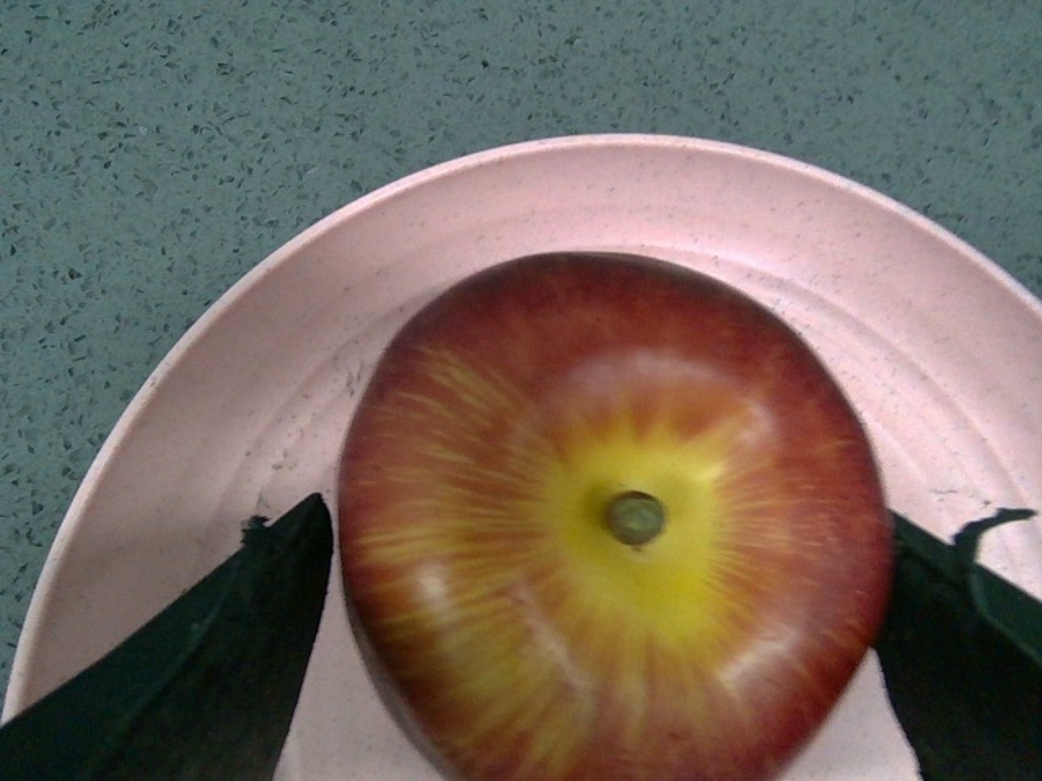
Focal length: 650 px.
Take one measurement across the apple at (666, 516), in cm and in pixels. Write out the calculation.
Actual size ≈ 6.5 cm
Endpoints: (339, 516), (888, 516)
Size in pixels = 888 - 339 = 549 px
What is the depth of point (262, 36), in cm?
17.3
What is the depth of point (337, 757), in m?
0.12
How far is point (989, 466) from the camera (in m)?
0.14
